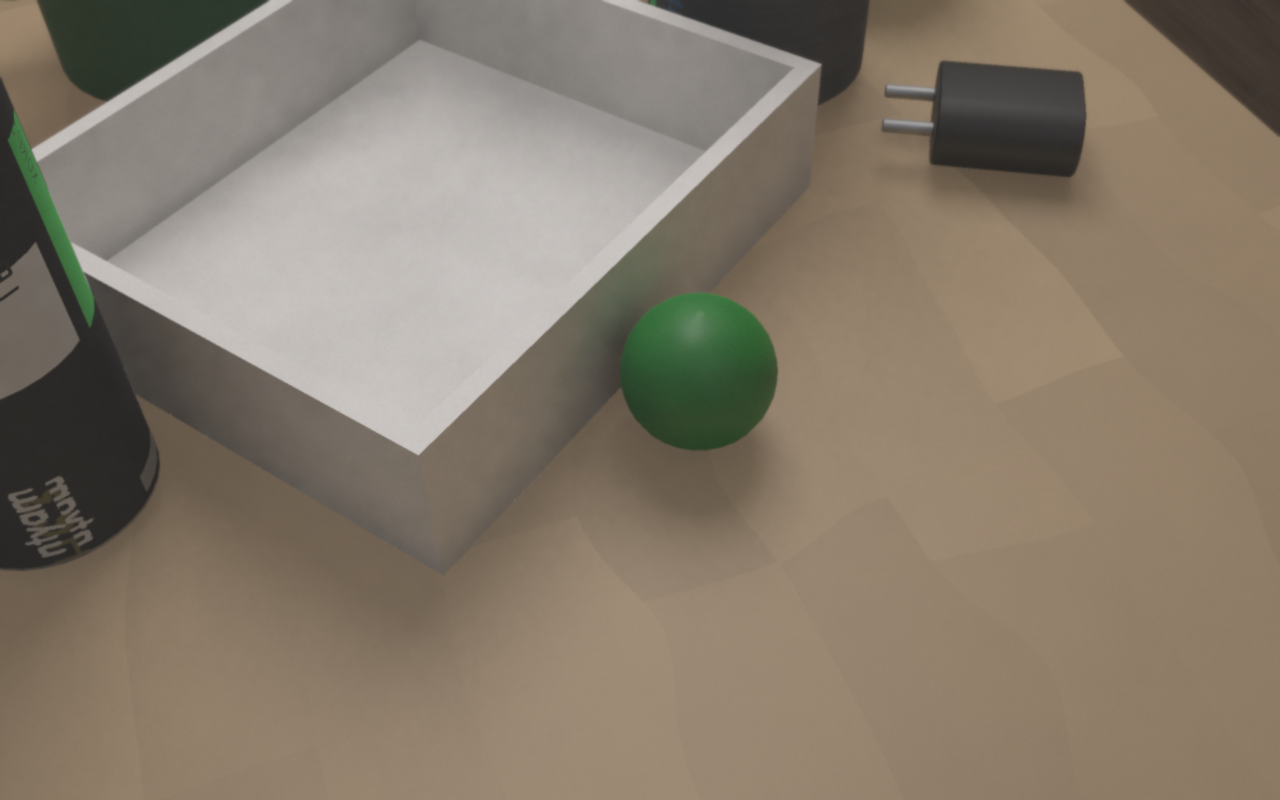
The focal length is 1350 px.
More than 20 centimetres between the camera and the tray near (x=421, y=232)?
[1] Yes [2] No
1
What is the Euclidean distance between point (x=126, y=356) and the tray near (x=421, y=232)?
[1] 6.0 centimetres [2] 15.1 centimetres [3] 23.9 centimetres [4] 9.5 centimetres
4
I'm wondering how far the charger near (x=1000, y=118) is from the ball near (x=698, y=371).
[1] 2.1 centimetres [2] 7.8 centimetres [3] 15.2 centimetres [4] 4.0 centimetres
3
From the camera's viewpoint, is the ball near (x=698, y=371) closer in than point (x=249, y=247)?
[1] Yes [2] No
1
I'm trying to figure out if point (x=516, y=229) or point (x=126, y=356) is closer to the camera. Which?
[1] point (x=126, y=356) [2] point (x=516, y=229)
1
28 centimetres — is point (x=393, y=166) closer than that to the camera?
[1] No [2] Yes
1
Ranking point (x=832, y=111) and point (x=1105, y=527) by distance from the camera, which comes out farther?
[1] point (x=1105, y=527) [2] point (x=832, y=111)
2
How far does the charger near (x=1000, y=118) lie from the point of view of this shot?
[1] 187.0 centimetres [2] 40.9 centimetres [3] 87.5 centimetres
2
